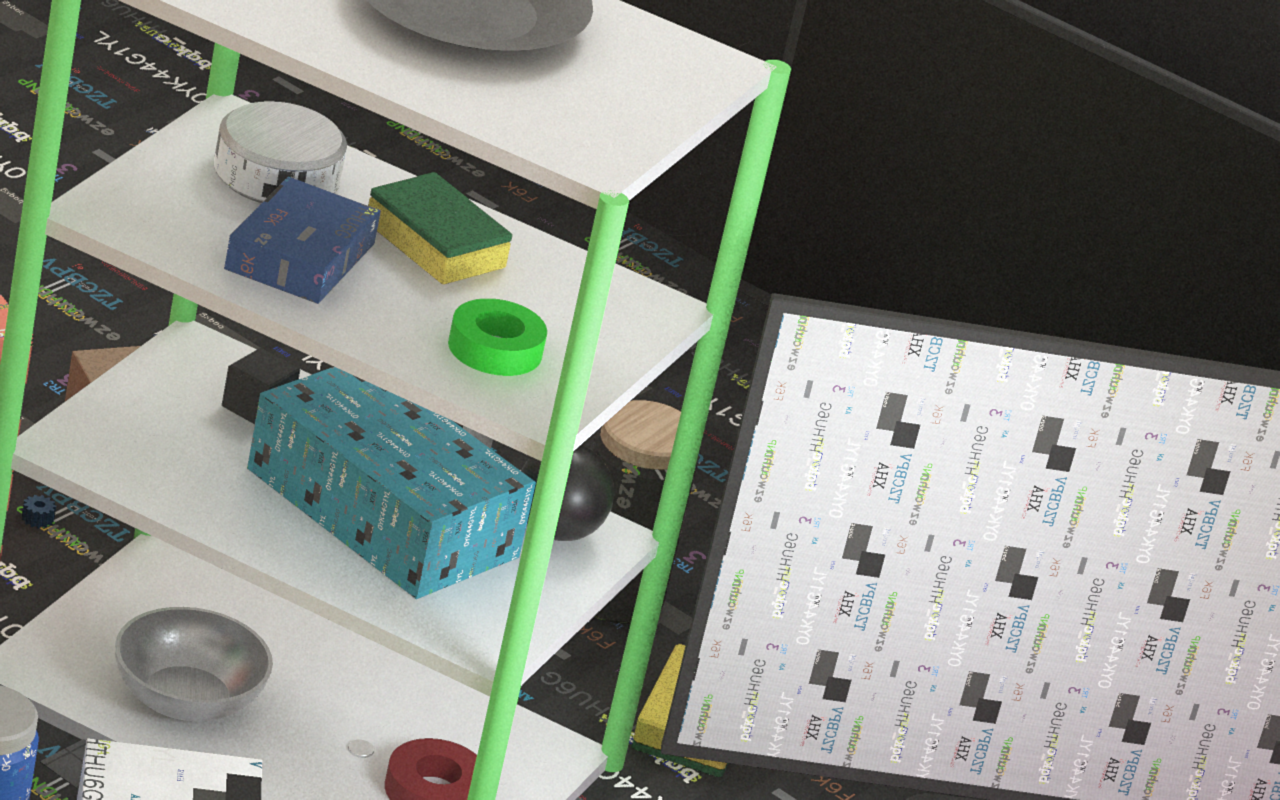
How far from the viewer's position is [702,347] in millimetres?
3061

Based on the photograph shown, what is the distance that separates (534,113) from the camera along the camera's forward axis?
2843mm

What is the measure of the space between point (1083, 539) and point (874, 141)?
0.531 metres

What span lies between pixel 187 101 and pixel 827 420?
1.075 m

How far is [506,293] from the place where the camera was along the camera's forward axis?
3018 mm

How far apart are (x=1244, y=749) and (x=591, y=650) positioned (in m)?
0.495

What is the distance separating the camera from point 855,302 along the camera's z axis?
3557 millimetres

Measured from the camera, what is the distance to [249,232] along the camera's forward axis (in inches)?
116.79

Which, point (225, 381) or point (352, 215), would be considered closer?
point (352, 215)

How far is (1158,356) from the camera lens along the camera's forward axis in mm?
2987

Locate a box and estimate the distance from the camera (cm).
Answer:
(302, 240), 297.1 cm

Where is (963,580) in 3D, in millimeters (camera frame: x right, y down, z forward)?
(214, 119, 3075)

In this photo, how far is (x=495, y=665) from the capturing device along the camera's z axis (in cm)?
298.8

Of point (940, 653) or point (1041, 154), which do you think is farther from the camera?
point (1041, 154)

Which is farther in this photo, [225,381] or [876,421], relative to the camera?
[225,381]

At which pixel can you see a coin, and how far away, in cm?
(361, 748), 319.0 cm

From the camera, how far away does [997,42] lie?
3399 mm

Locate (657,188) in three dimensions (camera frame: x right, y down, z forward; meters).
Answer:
(0.015, -0.176, 3.875)

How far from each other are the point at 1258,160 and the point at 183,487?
2.658 feet
